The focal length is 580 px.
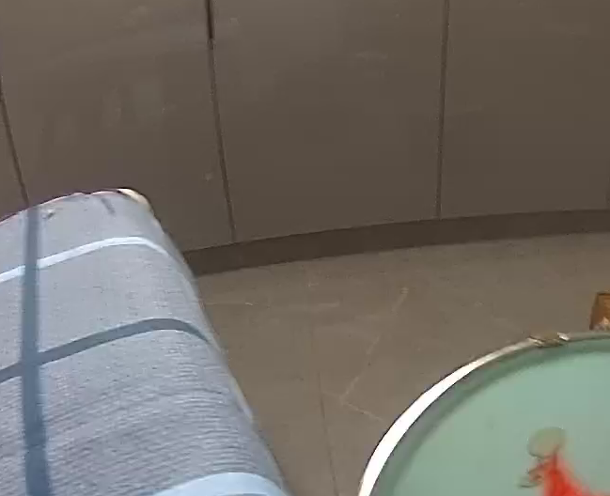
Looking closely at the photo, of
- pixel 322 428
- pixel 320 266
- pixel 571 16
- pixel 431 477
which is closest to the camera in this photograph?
pixel 431 477

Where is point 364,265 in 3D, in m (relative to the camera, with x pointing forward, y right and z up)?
(1.230, 0.125, -0.037)

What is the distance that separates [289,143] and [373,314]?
365 millimetres

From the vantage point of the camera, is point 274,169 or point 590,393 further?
point 274,169

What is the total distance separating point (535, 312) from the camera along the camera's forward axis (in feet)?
3.391

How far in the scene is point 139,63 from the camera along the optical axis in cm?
100.9

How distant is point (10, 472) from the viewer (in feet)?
0.622

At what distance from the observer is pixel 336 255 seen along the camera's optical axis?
1.243 meters

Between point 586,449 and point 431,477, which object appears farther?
point 586,449

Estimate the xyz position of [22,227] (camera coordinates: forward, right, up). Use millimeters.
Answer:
(379, -203, 24)

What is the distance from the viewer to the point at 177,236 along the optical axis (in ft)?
3.884

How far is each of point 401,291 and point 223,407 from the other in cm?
94.9

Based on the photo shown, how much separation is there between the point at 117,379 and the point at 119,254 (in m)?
0.120

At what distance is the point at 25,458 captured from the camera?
0.638 feet

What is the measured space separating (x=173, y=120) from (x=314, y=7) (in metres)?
0.323

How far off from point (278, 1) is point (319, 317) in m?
0.592

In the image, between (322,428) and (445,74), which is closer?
(322,428)

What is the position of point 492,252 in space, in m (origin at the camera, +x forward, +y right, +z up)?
(1.226, 0.408, -0.004)

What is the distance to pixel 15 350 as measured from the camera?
10.15 inches

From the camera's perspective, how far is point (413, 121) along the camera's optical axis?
109.9 centimetres

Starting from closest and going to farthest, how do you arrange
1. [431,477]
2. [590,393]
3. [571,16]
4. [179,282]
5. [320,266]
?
[431,477] → [590,393] → [179,282] → [571,16] → [320,266]

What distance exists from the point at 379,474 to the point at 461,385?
54mm

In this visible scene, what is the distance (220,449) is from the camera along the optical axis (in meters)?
0.193
